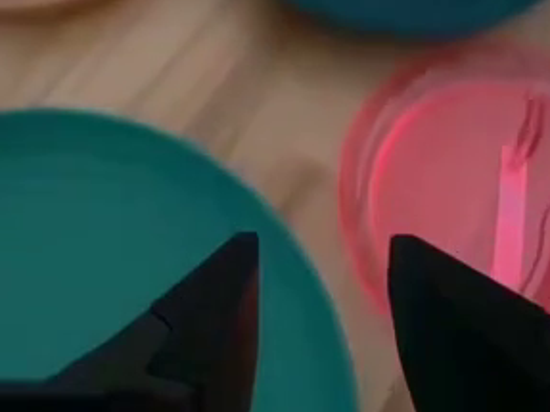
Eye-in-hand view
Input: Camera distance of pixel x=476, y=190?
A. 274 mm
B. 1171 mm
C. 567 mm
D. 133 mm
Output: A
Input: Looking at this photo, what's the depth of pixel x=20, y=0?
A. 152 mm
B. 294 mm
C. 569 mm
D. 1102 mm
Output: B
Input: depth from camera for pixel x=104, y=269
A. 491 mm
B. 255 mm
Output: B
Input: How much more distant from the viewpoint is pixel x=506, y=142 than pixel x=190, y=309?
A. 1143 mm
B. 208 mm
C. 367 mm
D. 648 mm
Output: B
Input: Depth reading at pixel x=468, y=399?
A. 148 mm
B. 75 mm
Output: B
